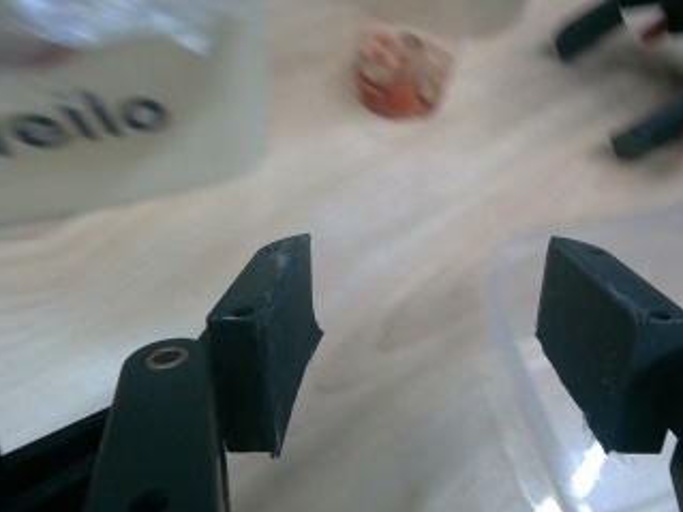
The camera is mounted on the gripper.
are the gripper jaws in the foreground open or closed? They're open, with a wide gap between them.
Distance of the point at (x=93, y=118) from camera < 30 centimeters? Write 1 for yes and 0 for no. 1
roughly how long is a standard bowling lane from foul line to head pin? It's 60 feet, or about 18.3 metres.
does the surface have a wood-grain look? Yes, it's pale with a visible wood grain.
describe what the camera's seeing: A wrist-camera view of black gripper jaws over a pale wood-grain surface, with a clear plastic item, a cream item with dark lettering, a small reddish lump and other dark gripper-like parts around.
